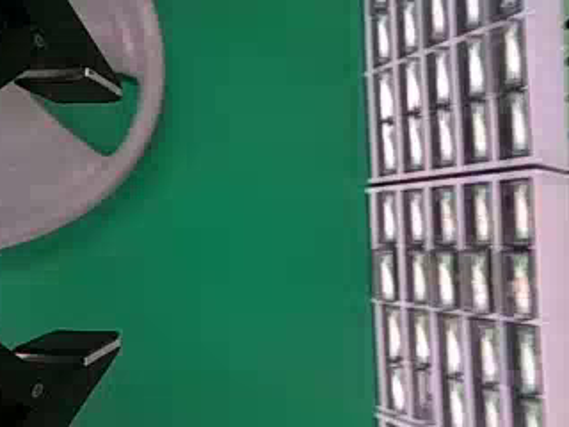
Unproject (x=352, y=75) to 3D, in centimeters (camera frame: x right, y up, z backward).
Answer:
(9.6, 19.4, -53.7)

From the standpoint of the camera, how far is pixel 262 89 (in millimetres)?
459

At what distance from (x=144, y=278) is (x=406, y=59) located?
419 mm

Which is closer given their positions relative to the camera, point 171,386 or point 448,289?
point 171,386

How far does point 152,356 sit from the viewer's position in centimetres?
37.8

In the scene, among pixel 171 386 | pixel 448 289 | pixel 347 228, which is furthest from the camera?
pixel 347 228

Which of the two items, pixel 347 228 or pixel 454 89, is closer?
pixel 454 89

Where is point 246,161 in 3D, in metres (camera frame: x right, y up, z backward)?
(-0.044, 0.060, -0.444)

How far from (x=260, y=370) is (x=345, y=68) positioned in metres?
0.408

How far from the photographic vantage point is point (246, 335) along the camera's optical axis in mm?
433

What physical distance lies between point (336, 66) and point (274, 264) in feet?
0.921

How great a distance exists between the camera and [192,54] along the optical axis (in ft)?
1.369

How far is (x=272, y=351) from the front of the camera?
45.0cm

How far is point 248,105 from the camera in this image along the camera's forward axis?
44.9 cm

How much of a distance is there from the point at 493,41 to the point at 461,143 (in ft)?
0.376

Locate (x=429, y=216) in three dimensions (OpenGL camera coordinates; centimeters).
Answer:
(18.2, -0.3, -47.5)

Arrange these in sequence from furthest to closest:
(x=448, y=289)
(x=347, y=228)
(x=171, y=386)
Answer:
(x=347, y=228), (x=448, y=289), (x=171, y=386)

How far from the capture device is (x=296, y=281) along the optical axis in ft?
1.552

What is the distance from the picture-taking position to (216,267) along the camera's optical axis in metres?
0.420

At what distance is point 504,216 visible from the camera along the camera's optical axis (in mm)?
410

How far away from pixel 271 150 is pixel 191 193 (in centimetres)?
11.2

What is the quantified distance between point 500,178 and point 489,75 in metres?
0.117

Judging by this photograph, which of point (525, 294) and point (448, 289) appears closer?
point (525, 294)
